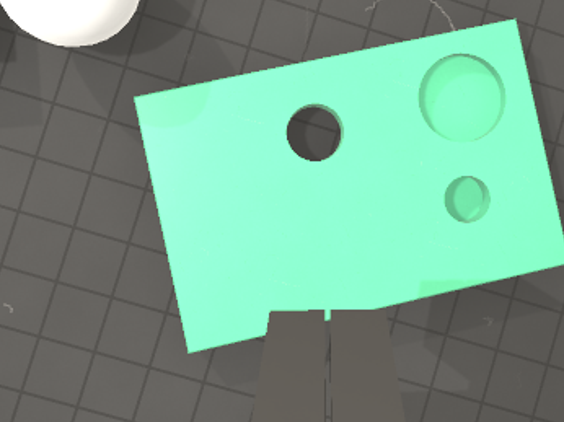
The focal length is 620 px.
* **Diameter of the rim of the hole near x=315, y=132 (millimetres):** 19
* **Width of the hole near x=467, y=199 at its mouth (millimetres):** 16
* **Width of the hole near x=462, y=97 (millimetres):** 30
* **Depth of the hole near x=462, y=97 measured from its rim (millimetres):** 5
